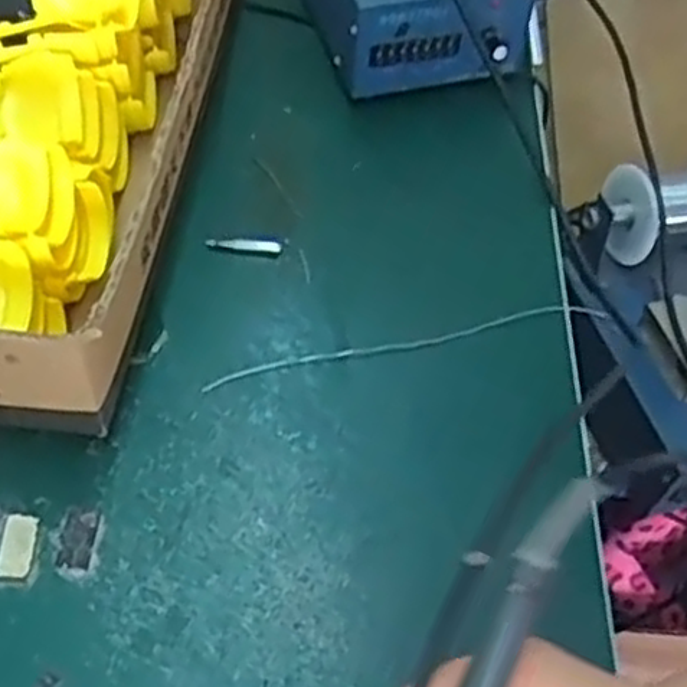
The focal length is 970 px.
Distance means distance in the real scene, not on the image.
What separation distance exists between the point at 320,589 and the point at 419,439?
0.315ft

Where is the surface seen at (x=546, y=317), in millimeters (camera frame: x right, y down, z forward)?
(107, -13, 523)

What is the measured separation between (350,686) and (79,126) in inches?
12.82

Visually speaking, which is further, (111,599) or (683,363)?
(683,363)

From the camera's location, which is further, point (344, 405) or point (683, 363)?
point (683, 363)

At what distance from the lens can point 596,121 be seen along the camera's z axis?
829 mm

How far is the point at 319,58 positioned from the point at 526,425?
1.019 feet

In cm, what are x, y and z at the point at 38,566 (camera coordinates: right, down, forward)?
(-13.6, 9.9, 41.6)

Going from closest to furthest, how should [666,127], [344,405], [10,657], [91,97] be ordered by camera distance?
[10,657] < [344,405] < [91,97] < [666,127]

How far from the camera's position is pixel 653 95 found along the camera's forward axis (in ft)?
3.137

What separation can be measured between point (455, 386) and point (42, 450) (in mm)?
207

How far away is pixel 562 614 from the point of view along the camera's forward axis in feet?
1.382

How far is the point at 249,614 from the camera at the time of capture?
0.409 metres

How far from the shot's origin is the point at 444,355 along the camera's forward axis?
20.00 inches

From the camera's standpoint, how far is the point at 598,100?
0.819 m

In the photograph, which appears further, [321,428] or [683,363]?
[683,363]

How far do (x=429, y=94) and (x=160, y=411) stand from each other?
11.36 inches

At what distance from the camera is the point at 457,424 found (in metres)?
0.484

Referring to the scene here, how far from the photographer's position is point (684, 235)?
2.259 feet

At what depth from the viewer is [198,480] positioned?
0.451 m

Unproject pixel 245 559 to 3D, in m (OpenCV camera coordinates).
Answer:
(-0.044, 0.097, 0.427)

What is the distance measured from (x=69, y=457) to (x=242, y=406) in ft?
0.285

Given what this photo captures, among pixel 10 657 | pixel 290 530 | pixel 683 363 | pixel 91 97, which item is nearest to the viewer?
pixel 10 657
